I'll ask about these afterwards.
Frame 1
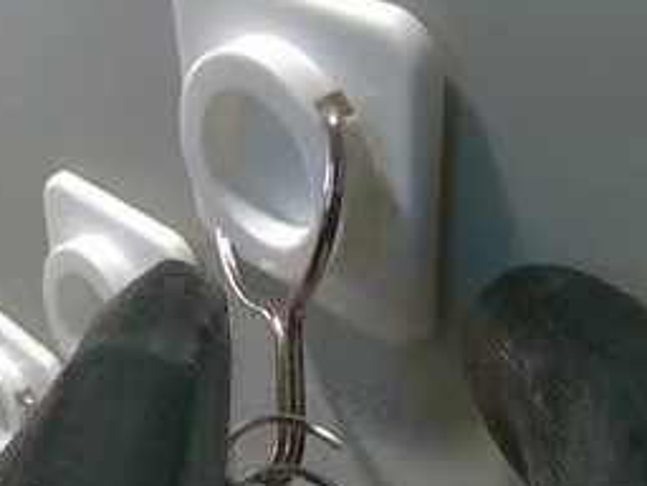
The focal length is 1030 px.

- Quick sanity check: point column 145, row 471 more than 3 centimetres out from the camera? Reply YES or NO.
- YES
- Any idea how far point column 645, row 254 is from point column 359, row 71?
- 3.5 centimetres
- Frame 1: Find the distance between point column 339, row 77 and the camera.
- 11.1 centimetres
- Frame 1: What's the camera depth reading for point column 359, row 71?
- 10.9 centimetres
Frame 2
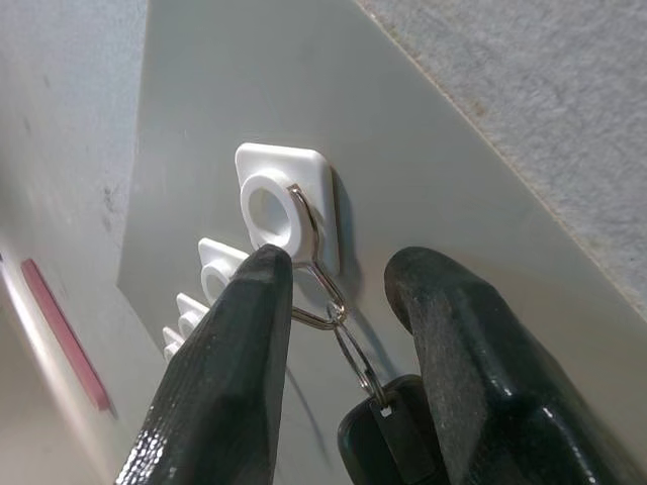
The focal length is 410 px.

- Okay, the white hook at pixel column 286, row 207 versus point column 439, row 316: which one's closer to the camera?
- Point column 439, row 316
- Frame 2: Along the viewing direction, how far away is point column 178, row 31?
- 14.6 centimetres
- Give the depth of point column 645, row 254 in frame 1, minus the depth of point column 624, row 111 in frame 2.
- 2.6 centimetres
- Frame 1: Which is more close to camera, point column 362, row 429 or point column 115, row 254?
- Point column 362, row 429
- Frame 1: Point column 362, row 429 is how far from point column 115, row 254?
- 5.3 centimetres
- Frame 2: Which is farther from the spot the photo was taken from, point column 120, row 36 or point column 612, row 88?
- Point column 120, row 36
